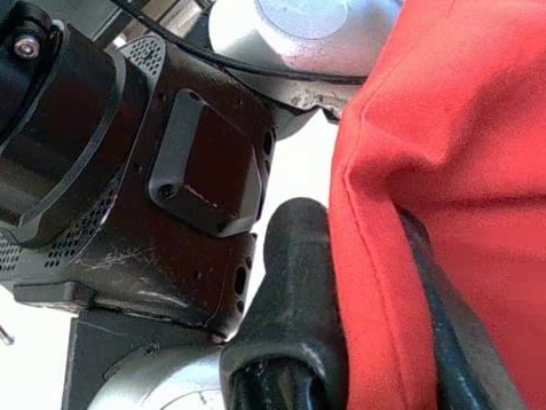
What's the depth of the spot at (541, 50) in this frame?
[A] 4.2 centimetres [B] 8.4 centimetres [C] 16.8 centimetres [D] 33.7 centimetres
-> [B]
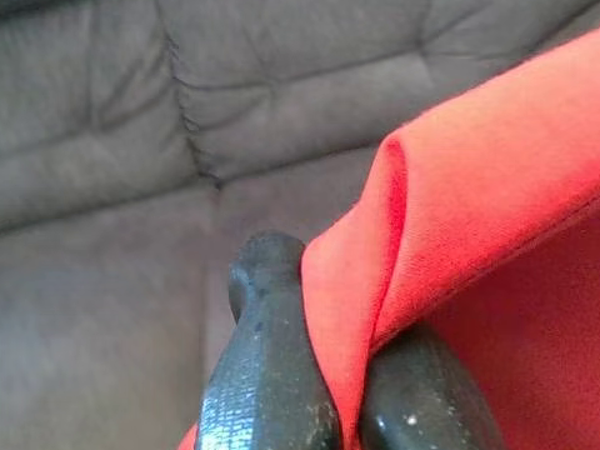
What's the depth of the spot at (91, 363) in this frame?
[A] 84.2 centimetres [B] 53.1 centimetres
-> [B]
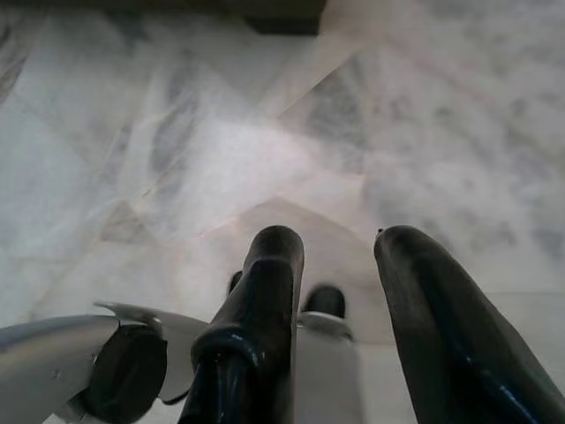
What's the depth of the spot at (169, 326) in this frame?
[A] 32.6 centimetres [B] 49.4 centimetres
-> [A]
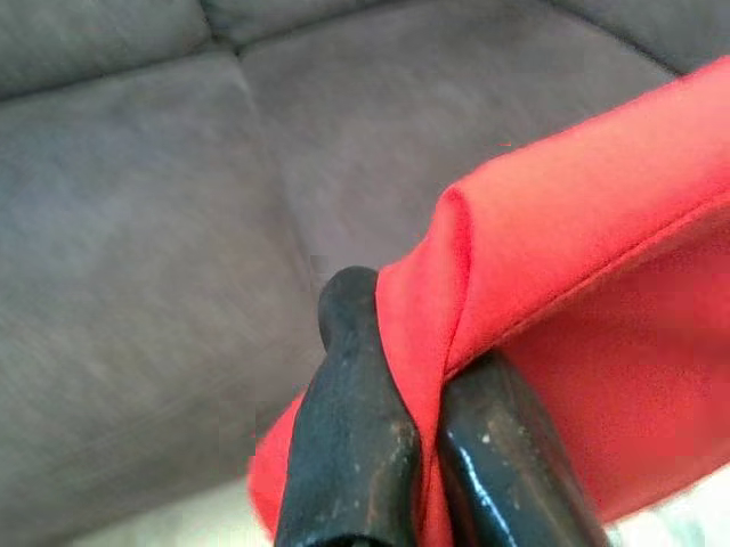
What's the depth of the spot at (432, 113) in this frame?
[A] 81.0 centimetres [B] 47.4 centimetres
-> [B]
